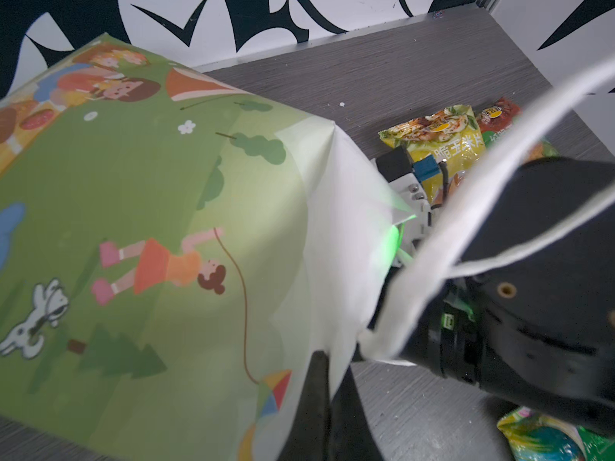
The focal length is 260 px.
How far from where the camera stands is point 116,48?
0.706 ft

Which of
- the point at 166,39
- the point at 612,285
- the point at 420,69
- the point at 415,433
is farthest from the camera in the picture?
the point at 420,69

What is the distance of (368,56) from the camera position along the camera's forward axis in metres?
0.39

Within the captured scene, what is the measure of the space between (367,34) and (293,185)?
0.40 meters

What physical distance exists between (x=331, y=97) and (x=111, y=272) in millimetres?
321

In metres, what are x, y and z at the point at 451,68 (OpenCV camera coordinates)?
(0.240, -0.252, 0.402)

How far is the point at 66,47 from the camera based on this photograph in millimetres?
295

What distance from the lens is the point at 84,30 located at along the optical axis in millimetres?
290

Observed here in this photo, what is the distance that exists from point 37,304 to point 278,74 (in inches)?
13.25

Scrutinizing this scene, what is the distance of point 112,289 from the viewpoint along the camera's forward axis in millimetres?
135

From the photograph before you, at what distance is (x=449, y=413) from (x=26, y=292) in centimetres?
32.8

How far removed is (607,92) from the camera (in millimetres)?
403

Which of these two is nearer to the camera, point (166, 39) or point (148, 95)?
point (148, 95)

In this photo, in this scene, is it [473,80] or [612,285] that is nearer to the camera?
[612,285]

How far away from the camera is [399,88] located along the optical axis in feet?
1.23

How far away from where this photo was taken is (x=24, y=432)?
0.22 metres

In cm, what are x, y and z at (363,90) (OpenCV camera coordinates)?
(8.3, -19.2, 36.5)
